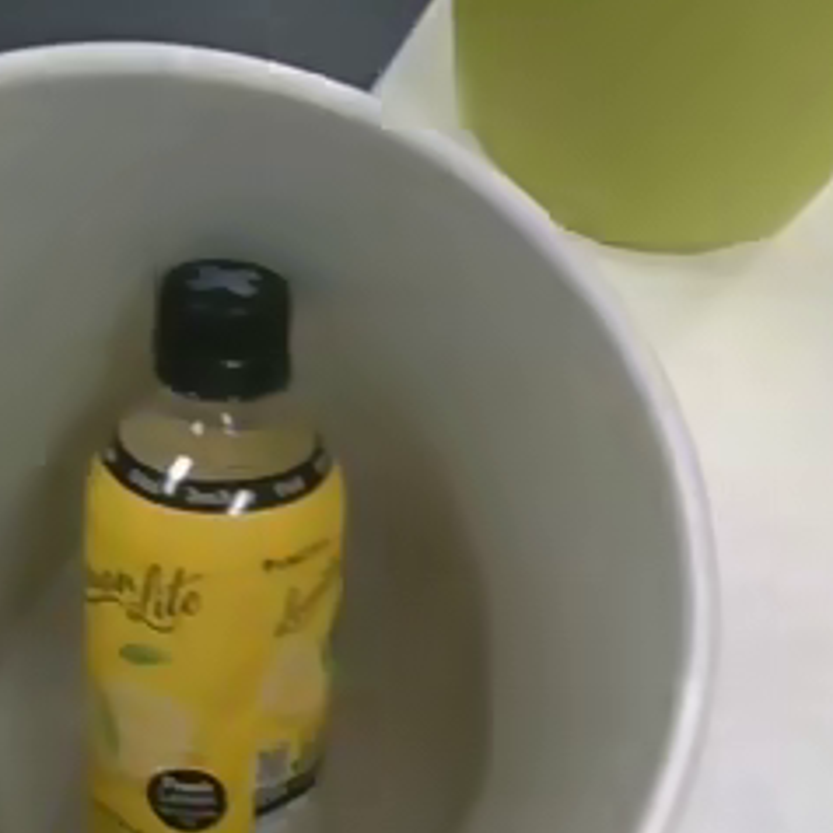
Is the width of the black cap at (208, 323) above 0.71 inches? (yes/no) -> Yes.
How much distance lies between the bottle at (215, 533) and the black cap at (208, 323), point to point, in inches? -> 2 inches.
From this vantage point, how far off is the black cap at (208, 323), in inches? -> 12 inches.
